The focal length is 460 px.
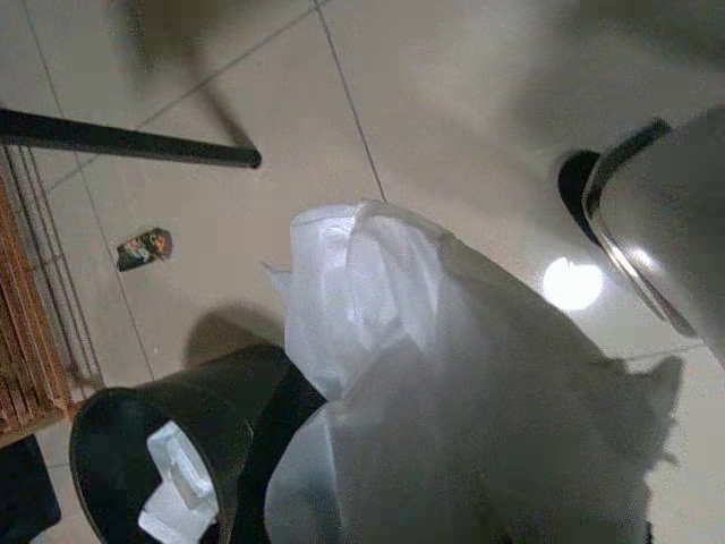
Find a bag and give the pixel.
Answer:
(429, 398)

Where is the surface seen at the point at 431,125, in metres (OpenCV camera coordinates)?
(0.081, -0.184, 0.583)

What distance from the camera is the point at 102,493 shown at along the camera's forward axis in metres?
0.657

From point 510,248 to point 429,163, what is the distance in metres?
0.148

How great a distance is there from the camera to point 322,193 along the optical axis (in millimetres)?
659

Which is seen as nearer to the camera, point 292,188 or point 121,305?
point 292,188

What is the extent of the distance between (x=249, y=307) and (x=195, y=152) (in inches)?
11.07

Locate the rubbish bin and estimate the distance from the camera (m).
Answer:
[171,453], 0.680 m

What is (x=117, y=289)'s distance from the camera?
0.887 metres

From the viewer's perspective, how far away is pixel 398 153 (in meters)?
0.606

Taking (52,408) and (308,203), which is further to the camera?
(52,408)

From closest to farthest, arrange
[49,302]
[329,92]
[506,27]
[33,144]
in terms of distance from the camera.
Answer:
[33,144]
[506,27]
[329,92]
[49,302]

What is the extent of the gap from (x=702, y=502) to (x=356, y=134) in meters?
0.605

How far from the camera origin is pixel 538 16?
20.27 inches

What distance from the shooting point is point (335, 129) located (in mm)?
633

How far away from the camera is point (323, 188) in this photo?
65.6 cm

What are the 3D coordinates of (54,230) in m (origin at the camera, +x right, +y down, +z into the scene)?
(-0.641, -0.082, 0.941)

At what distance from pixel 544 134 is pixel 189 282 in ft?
1.986

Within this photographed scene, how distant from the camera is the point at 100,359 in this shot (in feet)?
3.120
